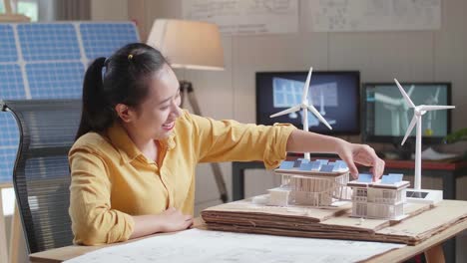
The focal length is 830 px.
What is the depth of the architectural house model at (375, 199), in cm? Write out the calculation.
Edges: (347, 185), (410, 185)
Physical span ≈ 14.0 cm
Apparent span = 410 − 347 = 63 px
Distance = focal length × physical span / apparent span = 830 × 14.0 / 63 = 184.4 cm
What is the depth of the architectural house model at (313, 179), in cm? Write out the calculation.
Edges: (275, 171), (349, 171)
Physical span ≈ 18.0 cm
Apparent span = 349 − 275 = 74 px
Distance = focal length × physical span / apparent span = 830 × 18.0 / 74 = 201.9 cm
